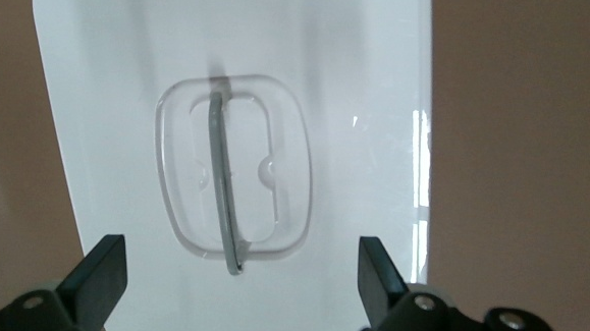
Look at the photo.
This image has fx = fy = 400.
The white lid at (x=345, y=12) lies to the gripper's right.
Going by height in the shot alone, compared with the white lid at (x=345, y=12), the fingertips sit lower.
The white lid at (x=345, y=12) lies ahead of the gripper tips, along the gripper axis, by 6.1 centimeters.
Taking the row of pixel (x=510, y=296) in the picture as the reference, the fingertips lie above it.
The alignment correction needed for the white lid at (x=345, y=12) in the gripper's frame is 5.3 centimeters to the right and 10.9 centimeters up.
